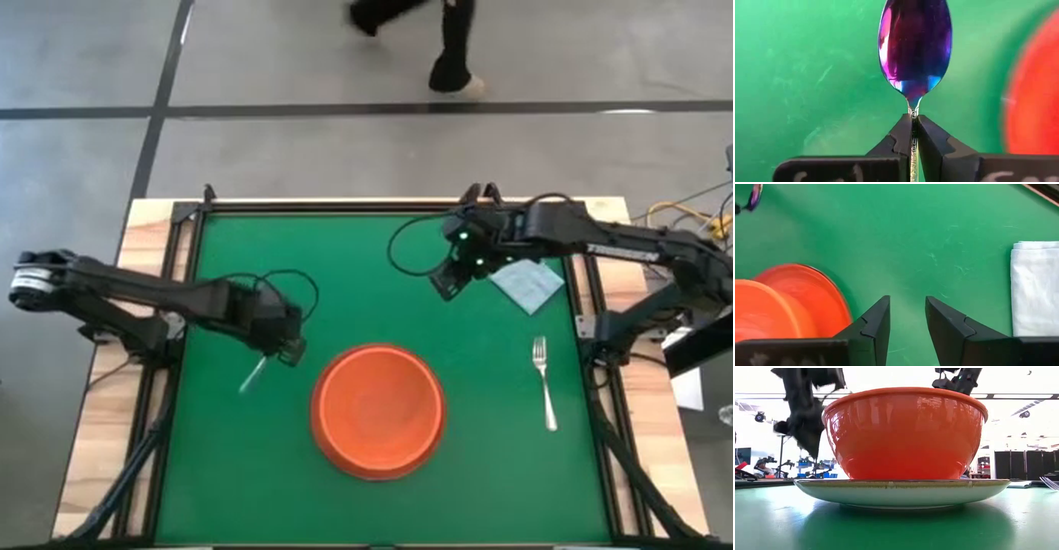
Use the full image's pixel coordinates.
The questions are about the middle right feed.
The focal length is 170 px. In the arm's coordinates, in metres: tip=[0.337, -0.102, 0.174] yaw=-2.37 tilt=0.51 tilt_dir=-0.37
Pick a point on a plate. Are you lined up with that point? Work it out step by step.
Plate: at (828, 298)
Going straight down, the gripper lands at: (926, 296)
Error right in the picture ~ -0.171 m
Error up in the picture ~ -0.004 m
Picture right, in the arm's axes = (cos(yaw), sin(yaw)) = (cos(-2.37), sin(-2.37)) = (-0.717, -0.697)
Picture up, in the arm's axes = (-sin(yaw), cos(yaw)) = (0.697, -0.717)
Move = error right * picture right + error up * picture up = -0.171 * (-0.717, -0.697) + (-0.004) * (0.697, -0.717) = (0.120, 0.122) m
New position = tip + move = (0.337, -0.102) + (0.120, 0.122) = (0.457, 0.020) m
Length of the move = sqrt(0.120**2 + 0.122**2) = 0.171 m
Lined up (within 0.02 m)? 0.171 >= 0.02, so no
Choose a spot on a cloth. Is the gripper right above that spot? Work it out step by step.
Cloth: at (1034, 287)
Going straight down, the gripper lands at: (926, 296)
Error right in the picture ~ 0.161 m
Error up in the picture ~ 0.014 m
Picture right, in the arm's axes = (cos(yaw), sin(yaw)) = (cos(-2.37), sin(-2.37)) = (-0.717, -0.697)
Picture up, in the arm's axes = (-sin(yaw), cos(yaw)) = (0.697, -0.717)
Move = error right * picture right + error up * picture up = 0.161 * (-0.717, -0.697) + 0.014 * (0.697, -0.717) = (-0.106, -0.122) m
New position = tip + move = (0.337, -0.102) + (-0.106, -0.122) = (0.231, -0.224) m
Length of the move = sqrt((-0.106)**2 + (-0.122)**2) = 0.162 m
Lined up (within 0.02 m)? 0.162 >= 0.02, so no
